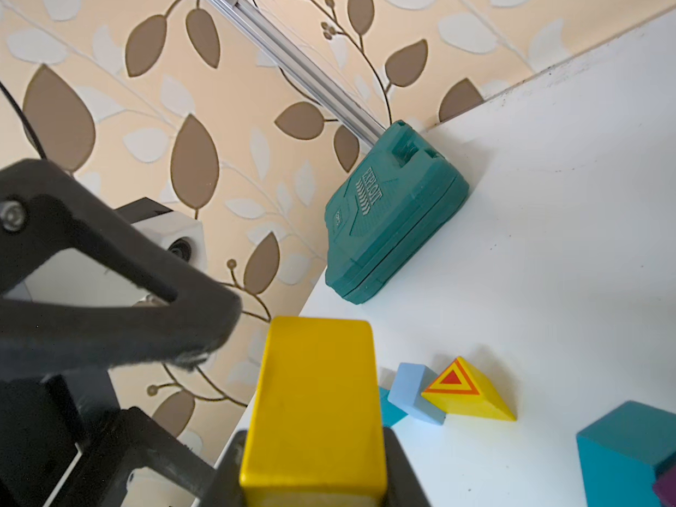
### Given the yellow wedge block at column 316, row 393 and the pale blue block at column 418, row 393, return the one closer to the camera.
the yellow wedge block

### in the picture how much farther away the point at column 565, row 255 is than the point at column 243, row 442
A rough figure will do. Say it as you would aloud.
seven inches

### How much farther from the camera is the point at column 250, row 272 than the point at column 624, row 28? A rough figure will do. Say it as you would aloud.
twelve inches

